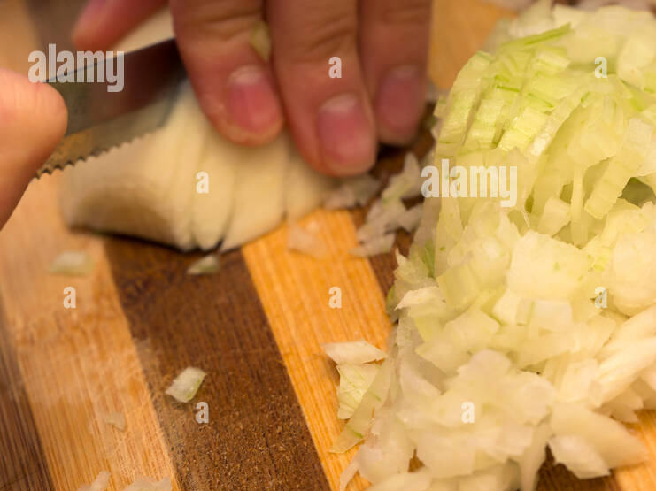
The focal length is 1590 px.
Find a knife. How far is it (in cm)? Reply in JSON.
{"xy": [116, 100], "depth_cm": 33.5}
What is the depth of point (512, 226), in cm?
31.0
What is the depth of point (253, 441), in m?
0.325
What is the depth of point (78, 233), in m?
0.357
